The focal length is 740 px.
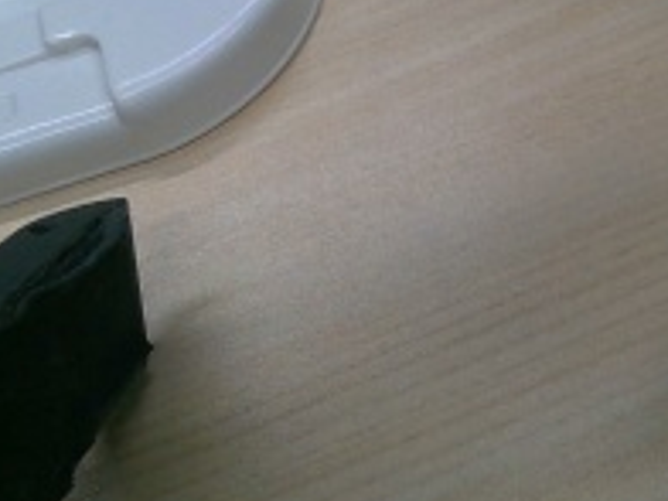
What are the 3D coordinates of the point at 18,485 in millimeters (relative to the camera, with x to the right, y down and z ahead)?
(-28, 21, 71)

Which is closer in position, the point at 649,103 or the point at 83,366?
the point at 83,366

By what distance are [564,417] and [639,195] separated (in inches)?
1.39

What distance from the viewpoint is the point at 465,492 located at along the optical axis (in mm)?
95

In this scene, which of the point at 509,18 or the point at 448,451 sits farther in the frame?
the point at 509,18

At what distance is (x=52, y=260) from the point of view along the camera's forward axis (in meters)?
0.077

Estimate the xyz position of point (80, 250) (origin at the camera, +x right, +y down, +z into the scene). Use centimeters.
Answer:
(-2.6, 0.0, 8.1)

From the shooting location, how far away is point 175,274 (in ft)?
0.360

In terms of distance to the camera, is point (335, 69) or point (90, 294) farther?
point (335, 69)

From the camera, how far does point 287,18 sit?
0.383 feet

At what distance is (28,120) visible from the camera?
0.358ft

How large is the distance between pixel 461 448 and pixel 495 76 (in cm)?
5.8

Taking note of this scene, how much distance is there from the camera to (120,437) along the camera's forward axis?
102mm

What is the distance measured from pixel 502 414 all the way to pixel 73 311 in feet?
0.178

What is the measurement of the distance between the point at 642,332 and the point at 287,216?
0.053m

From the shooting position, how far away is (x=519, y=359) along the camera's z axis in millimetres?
100

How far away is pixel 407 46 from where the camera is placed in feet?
0.396
